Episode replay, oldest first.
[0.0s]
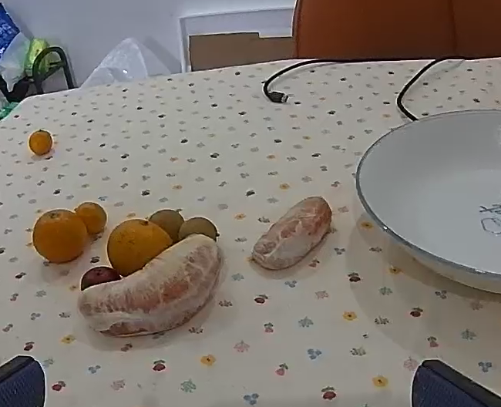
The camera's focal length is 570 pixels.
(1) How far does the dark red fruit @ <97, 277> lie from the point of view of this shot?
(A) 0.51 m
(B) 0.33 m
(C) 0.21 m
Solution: B
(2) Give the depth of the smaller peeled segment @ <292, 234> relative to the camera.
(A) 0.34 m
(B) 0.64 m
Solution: A
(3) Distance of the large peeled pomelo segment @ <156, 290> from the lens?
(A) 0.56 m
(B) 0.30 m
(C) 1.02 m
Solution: B
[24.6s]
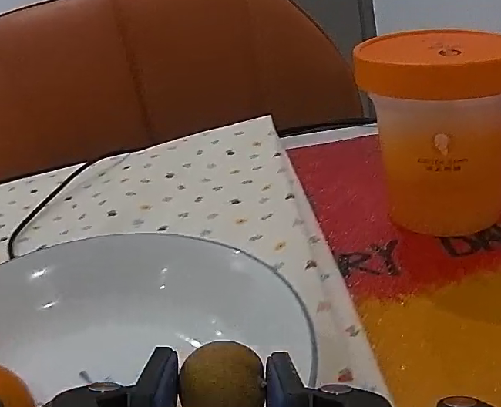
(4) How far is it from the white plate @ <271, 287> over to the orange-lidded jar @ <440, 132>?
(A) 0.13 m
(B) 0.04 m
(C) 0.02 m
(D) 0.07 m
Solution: A
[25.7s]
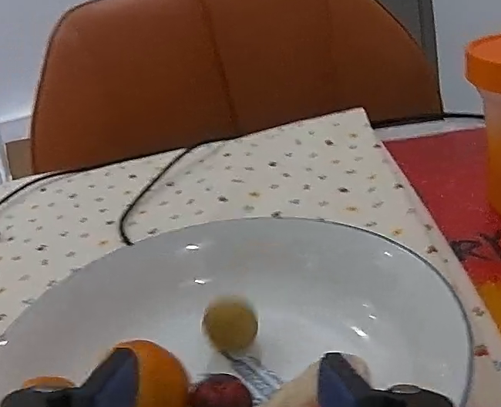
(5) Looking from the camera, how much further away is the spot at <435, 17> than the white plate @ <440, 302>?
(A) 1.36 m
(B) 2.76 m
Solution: A
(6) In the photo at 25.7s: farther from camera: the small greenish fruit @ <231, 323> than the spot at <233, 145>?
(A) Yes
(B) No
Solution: B
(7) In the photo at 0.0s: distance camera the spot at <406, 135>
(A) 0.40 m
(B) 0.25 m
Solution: A
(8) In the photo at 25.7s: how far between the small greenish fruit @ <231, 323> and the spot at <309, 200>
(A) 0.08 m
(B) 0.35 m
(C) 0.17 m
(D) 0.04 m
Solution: C
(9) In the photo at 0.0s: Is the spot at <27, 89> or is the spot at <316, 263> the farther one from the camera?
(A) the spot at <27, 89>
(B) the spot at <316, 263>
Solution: A
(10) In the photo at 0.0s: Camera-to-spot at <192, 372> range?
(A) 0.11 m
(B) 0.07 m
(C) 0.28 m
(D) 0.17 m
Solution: C
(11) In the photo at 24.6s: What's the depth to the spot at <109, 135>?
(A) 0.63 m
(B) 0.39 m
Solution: A
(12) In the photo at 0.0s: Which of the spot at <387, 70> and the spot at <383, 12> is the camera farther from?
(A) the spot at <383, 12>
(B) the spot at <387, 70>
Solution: A
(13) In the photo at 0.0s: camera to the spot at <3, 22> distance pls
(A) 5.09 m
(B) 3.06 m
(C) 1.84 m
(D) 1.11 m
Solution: C
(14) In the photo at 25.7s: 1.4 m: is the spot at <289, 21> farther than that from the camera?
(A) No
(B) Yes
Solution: A
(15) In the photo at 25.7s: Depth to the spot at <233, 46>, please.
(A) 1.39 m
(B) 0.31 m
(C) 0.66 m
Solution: C
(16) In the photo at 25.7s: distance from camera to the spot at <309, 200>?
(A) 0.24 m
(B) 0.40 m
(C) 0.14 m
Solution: B
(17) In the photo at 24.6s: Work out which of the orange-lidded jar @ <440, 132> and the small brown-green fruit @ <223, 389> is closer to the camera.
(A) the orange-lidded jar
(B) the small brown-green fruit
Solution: B
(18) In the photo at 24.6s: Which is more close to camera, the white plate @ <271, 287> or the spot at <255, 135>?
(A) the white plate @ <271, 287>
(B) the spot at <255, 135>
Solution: A
